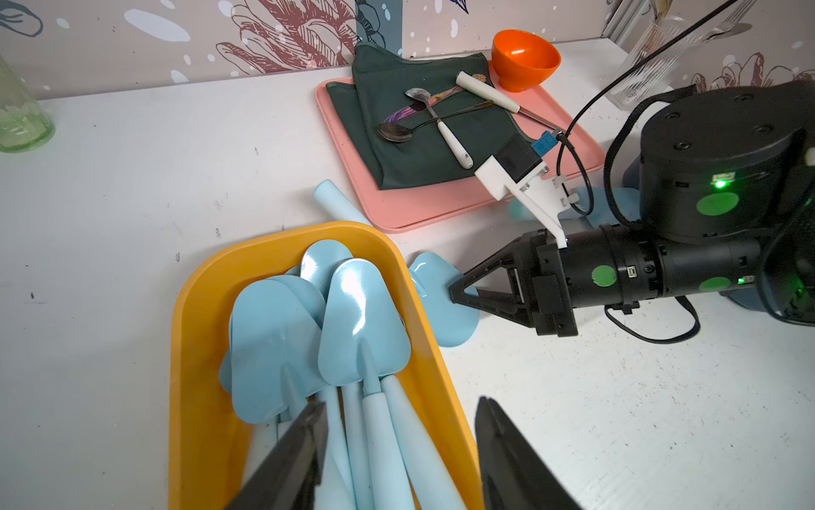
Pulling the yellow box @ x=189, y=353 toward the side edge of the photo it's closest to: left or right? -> left
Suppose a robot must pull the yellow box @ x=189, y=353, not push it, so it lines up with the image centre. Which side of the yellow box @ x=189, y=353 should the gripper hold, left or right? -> right
